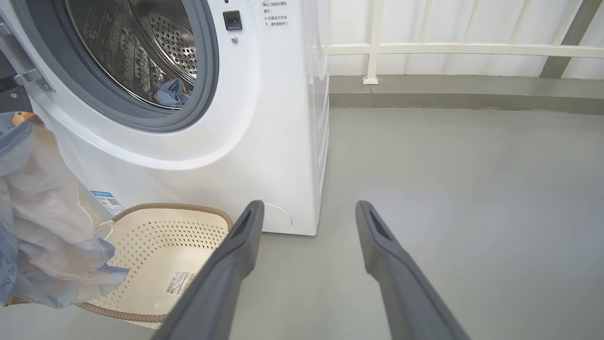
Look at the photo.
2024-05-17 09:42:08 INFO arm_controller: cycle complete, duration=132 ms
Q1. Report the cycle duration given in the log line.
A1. 132 ms

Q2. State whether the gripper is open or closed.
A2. open

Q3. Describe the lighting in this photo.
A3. bright and even

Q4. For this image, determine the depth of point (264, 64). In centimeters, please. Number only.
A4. 30.2

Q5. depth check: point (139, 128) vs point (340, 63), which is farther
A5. point (340, 63)

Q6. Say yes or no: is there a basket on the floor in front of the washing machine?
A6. yes

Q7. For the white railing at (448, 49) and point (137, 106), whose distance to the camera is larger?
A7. white railing at (448, 49)

